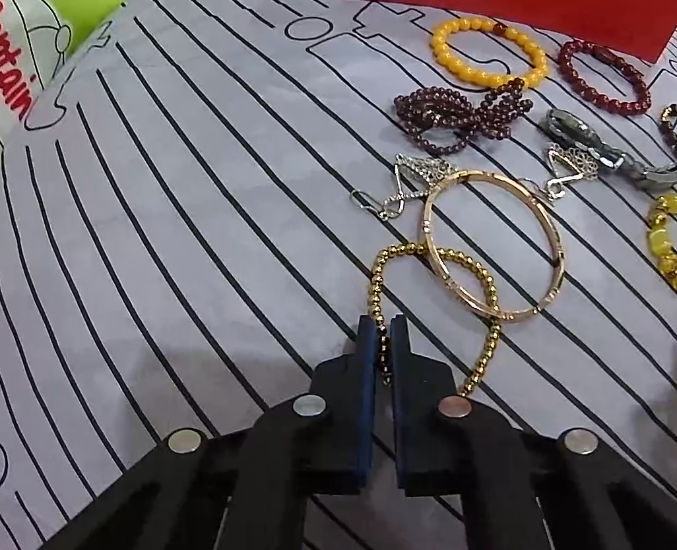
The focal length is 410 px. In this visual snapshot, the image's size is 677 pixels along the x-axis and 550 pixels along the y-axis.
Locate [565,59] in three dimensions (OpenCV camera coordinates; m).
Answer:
(0.125, -0.118, 0.177)

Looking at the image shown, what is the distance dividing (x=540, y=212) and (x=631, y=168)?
0.195 feet

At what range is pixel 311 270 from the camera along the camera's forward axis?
14.1cm

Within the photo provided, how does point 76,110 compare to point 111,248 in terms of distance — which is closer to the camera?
point 111,248

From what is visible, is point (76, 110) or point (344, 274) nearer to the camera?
point (344, 274)

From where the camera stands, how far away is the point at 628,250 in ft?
0.460

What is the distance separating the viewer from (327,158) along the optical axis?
15.8 cm

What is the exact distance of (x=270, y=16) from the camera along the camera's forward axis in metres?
0.195

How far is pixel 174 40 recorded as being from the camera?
19.0 cm

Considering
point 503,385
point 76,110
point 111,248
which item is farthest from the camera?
point 76,110

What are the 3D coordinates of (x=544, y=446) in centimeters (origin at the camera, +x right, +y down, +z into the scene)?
(4.0, 3.7, 7.0)

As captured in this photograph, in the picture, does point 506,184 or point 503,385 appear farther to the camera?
point 506,184

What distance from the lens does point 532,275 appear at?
0.455 ft

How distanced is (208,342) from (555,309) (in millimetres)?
123

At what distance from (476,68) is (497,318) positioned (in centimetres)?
13.0

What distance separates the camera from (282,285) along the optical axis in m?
0.139

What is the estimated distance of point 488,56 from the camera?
18.2 centimetres

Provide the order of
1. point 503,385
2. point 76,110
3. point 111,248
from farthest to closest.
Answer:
point 76,110
point 111,248
point 503,385

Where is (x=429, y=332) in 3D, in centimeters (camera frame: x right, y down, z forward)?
(3.0, 1.9, 13.1)

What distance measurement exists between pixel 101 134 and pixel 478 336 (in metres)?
0.188

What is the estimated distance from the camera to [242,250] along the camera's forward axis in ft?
0.472

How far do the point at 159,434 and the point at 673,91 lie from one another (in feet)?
1.081

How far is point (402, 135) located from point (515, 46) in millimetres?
103
